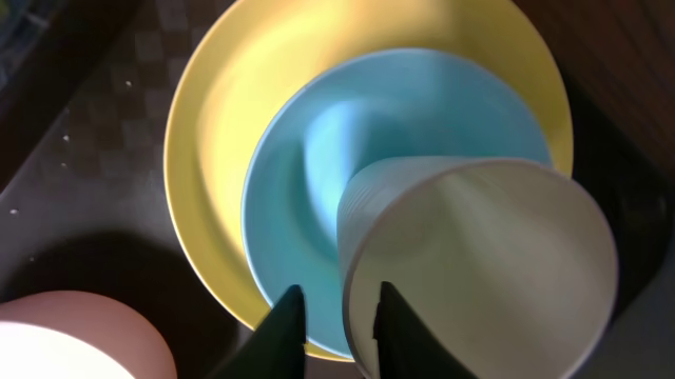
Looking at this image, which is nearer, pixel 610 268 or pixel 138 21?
pixel 610 268

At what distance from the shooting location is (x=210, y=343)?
18.0 centimetres

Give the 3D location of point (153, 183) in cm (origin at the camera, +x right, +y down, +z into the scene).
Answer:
(-8.6, -0.2, 16.1)

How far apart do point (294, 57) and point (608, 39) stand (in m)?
0.164

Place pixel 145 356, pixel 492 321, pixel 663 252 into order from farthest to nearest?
pixel 663 252
pixel 145 356
pixel 492 321

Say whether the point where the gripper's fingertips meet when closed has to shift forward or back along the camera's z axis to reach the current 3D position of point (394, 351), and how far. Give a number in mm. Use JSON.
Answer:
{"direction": "back", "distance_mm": 29}

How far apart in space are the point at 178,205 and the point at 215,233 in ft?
0.073

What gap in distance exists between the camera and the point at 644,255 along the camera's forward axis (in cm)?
19.2

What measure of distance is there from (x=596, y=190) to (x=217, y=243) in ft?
0.671

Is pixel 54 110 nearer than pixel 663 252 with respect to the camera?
Yes

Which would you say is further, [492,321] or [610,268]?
[492,321]

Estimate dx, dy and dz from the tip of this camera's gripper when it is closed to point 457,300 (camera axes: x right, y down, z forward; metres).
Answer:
(0.049, 0.010, 0.042)

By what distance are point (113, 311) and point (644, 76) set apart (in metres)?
0.295

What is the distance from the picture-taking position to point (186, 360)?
0.589ft

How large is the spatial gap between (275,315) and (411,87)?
105 millimetres

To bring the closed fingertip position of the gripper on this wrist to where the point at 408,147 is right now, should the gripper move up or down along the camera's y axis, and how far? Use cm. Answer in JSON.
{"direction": "up", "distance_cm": 5.3}

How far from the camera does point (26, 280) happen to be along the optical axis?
0.532 feet

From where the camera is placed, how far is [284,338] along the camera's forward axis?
64 millimetres

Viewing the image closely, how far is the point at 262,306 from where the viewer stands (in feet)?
0.544

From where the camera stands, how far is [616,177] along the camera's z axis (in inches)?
7.37

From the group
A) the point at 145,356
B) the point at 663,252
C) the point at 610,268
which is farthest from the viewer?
the point at 663,252

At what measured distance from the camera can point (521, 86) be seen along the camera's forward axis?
0.161 metres

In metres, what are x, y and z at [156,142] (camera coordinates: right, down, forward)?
(-0.083, -0.021, 0.158)

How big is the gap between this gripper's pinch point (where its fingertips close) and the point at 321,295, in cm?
5.6

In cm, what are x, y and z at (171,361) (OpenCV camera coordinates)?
(-8.2, 8.8, 17.1)

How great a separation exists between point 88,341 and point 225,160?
0.283 feet

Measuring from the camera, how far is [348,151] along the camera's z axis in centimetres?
16.2
